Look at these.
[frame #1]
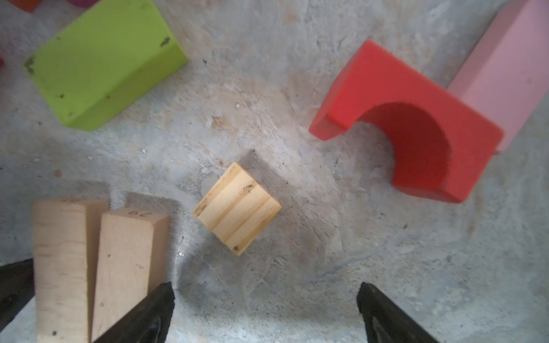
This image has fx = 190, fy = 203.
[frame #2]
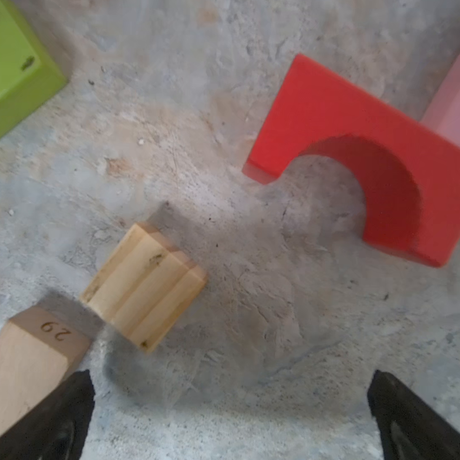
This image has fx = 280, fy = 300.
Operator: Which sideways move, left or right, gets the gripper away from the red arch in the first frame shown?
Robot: Left.
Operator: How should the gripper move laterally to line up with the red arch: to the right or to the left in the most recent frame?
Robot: Right.
